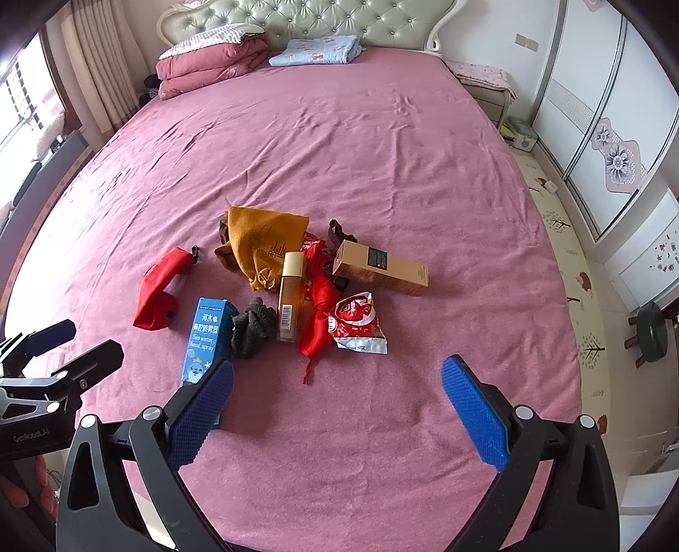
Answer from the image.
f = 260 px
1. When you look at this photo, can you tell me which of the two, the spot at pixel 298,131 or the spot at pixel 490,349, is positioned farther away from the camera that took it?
the spot at pixel 298,131
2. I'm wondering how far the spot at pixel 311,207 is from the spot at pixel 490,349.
0.381 m
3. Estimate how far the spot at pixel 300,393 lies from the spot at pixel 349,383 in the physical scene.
0.063 m
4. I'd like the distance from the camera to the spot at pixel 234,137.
0.617 m
